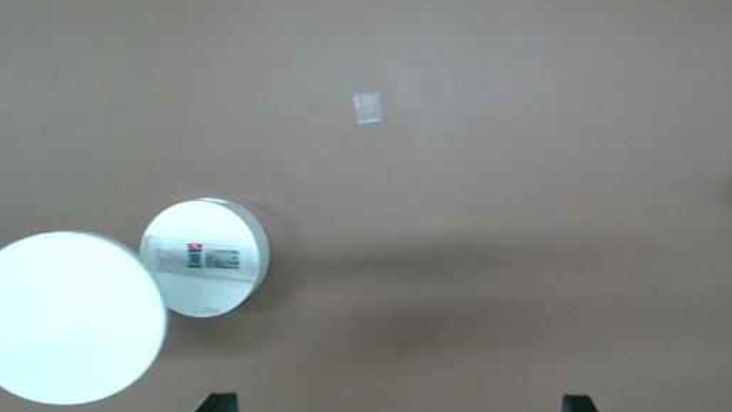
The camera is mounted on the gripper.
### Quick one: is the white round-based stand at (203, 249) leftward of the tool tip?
yep

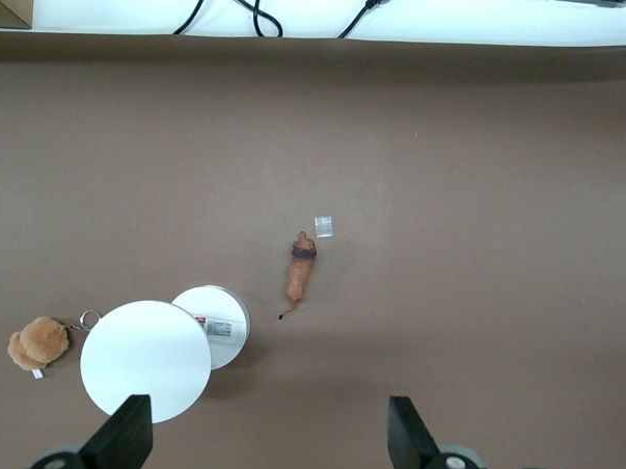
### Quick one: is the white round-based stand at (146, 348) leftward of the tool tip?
yep

